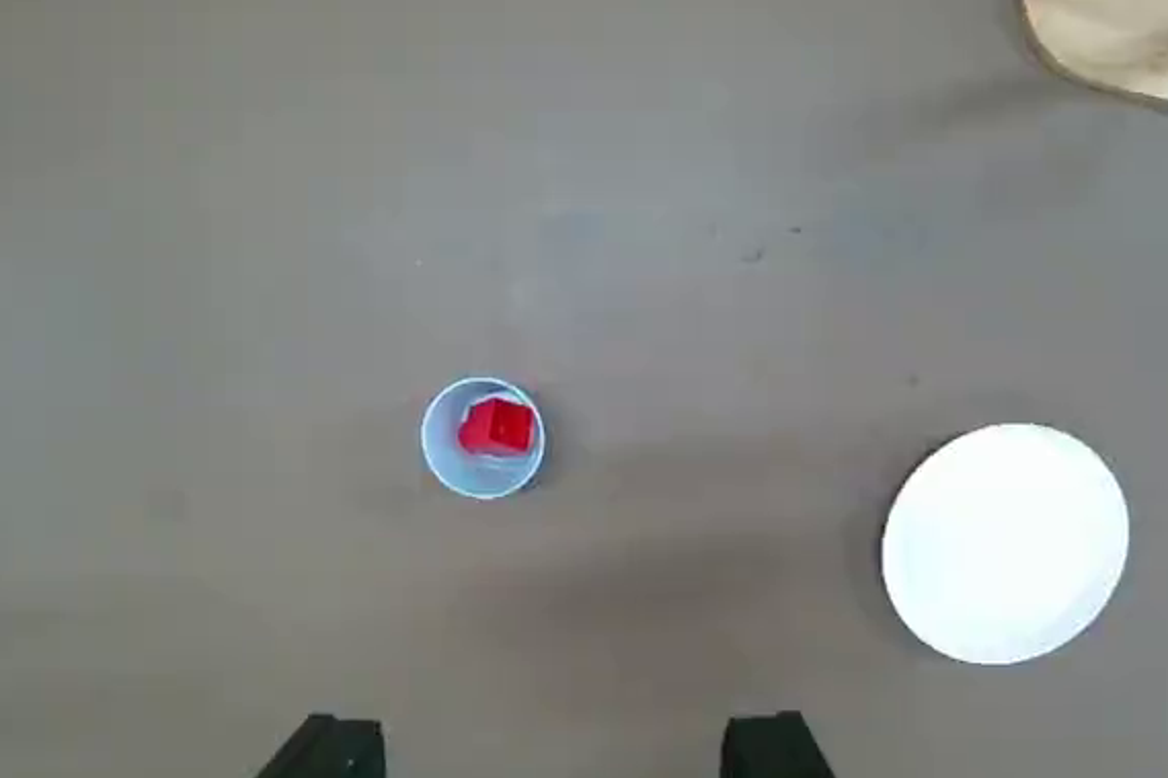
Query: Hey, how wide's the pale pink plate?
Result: Roughly 7.3 inches
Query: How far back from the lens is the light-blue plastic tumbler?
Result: Roughly 20.9 inches
